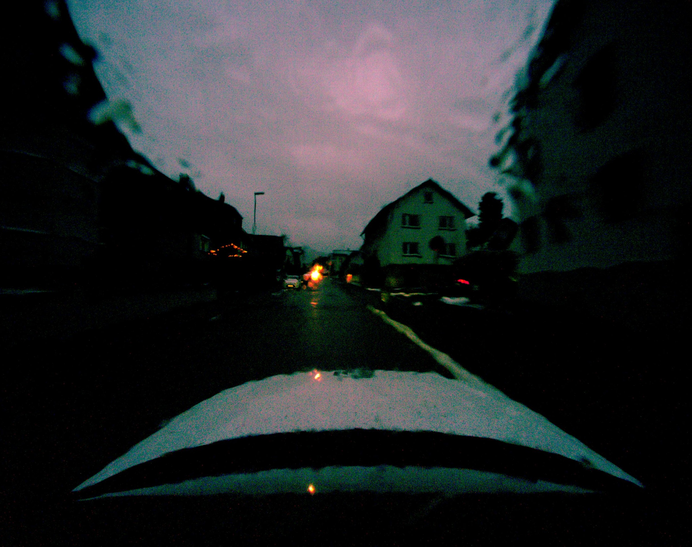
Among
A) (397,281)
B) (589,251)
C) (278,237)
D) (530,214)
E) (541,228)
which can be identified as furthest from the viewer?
(278,237)

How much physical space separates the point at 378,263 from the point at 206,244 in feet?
59.9

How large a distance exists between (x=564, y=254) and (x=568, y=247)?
328mm

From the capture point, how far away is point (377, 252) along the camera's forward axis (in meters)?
31.8

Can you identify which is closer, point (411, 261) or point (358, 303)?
point (358, 303)

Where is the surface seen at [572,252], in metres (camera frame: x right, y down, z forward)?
(6.19, -0.53, 7.22)

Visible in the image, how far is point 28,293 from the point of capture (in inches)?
213

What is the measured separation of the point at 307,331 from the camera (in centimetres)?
725

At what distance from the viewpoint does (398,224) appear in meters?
26.9

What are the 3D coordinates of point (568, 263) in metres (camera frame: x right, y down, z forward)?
(6.24, -0.24, 7.42)

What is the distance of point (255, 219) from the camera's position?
2083 cm

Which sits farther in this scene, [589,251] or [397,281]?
[397,281]

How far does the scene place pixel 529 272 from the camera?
10430 mm

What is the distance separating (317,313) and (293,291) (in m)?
16.7

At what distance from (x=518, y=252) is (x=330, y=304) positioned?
9.25 meters

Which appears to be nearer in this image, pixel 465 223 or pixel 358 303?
pixel 358 303

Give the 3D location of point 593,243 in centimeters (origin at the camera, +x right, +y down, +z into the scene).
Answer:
(593, -68, 633)

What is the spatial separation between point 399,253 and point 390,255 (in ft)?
3.21

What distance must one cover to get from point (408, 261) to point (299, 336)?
21453 mm

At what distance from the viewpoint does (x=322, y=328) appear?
7673mm

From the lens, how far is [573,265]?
23.6 feet

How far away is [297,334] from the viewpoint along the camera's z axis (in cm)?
694

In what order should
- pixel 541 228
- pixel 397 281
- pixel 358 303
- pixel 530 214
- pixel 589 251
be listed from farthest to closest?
pixel 397 281
pixel 358 303
pixel 530 214
pixel 541 228
pixel 589 251
